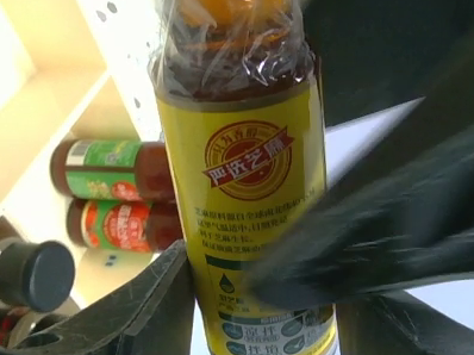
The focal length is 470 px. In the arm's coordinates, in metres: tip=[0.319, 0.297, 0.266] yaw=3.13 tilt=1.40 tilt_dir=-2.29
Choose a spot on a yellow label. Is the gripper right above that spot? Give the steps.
Yellow label: pixel (242, 203)
Where the gripper would land: left of the image
Gap right in the image ≈ -0.046 m, ignoring height (the point only appears right of the landing spot because of the viewpoint)
Gap up in the image ≈ 0.017 m
Image right, in the arm's axes = (cos(yaw), sin(yaw)) = (cos(3.13), sin(3.13)) = (-1.000, 0.012)
Image up, in the arm's axes = (-sin(yaw), cos(yaw)) = (-0.012, -1.000)
Move = gap right × image right + gap up × image up = -0.046 × (-1.000, 0.012) + 0.017 × (-0.012, -1.000) = (0.046, -0.018) m
Target = tip + move = (0.319, 0.297) + (0.046, -0.018) = (0.365, 0.279) m
Distance to move = √(0.046² + (-0.018)²) = 0.049 m
Lined up (within 0.02 m)? 0.049 ≥ 0.02, so no
